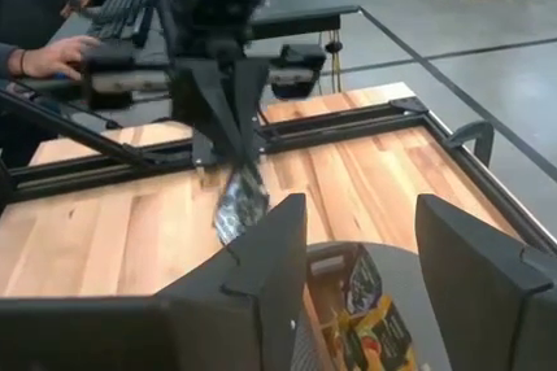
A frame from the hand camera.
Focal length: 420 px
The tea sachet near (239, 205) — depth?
Roughly 28 centimeters.
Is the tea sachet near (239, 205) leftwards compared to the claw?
Yep.
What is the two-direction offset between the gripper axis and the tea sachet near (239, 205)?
Left 7 centimeters; down 8 centimeters.
